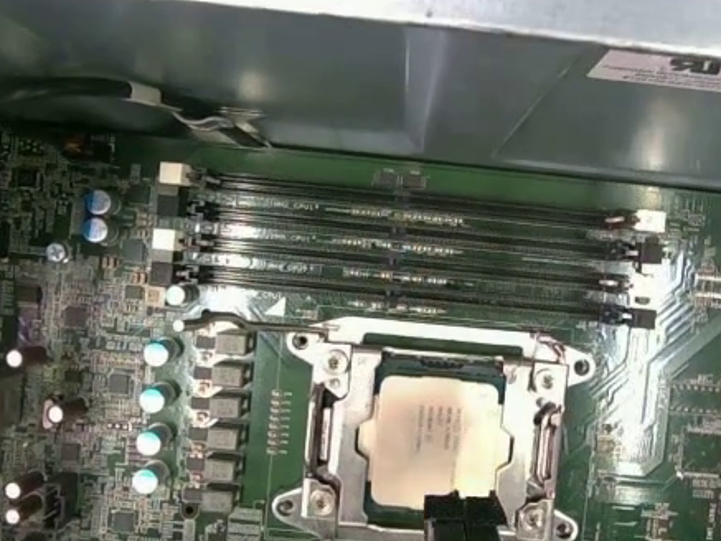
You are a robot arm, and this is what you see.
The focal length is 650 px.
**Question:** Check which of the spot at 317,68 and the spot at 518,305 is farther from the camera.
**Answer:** The spot at 518,305

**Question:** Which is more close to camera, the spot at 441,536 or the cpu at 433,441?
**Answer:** The spot at 441,536

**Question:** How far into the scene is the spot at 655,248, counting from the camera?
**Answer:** 19.8cm

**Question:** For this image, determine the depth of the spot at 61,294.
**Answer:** 22.8cm

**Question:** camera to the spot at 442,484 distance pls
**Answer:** 21.2cm

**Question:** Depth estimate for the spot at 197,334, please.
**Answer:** 22.5cm

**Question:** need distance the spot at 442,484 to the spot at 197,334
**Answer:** 9.6cm

